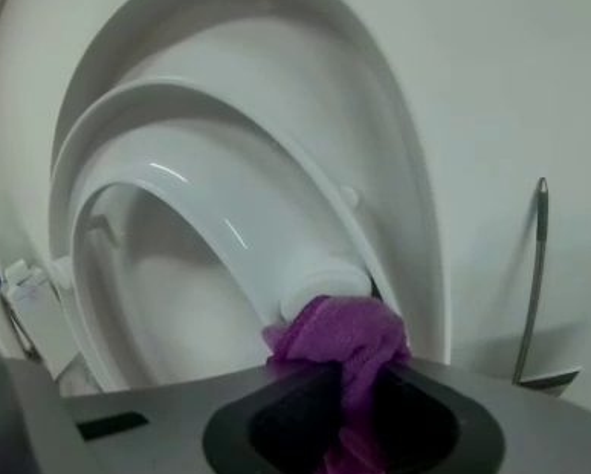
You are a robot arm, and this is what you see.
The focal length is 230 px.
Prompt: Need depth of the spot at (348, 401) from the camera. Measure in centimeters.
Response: About 9.0 cm.

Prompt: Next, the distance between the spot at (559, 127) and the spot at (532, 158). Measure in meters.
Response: About 0.082 m.

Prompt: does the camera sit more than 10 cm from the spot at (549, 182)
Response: Yep

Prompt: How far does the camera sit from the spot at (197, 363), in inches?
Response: 9.2 in from the camera.

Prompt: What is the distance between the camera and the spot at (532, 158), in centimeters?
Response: About 25.9 cm.

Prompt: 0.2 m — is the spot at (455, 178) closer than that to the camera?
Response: Nope

